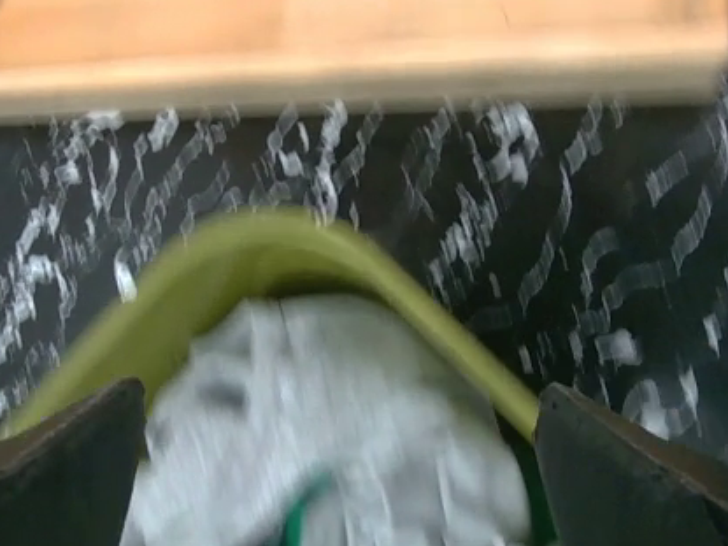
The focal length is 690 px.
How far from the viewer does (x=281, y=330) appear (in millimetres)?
319

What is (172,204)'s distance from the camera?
50.1 centimetres

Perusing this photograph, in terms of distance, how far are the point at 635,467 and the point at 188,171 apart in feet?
1.473

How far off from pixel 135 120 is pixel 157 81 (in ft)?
0.246

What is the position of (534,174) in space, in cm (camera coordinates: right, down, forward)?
(10.4, -6.0, 43.0)

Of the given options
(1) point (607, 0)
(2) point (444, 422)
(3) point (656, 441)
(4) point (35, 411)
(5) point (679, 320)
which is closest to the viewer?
(3) point (656, 441)

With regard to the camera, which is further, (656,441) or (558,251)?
(558,251)

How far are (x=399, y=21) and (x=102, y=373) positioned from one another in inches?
11.61

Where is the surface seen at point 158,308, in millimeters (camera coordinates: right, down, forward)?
(-98, 17, 324)

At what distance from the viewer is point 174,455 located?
1.003ft

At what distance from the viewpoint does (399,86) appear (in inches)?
17.10

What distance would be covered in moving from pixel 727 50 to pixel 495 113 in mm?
132

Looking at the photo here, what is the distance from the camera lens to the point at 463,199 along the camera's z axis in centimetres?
44.0

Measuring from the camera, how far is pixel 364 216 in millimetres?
458

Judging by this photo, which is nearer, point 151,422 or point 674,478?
point 674,478

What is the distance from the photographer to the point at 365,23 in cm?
47.2

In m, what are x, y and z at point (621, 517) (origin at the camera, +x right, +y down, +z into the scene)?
(0.039, 0.037, 0.102)

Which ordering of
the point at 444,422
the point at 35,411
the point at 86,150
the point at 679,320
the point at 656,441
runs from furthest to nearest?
the point at 86,150 > the point at 679,320 > the point at 35,411 > the point at 444,422 > the point at 656,441

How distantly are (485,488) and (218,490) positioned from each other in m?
0.116

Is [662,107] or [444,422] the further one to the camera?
[662,107]

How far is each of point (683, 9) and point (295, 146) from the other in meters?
0.250

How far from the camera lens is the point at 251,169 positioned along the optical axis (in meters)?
0.487

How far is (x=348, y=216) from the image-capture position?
461 mm
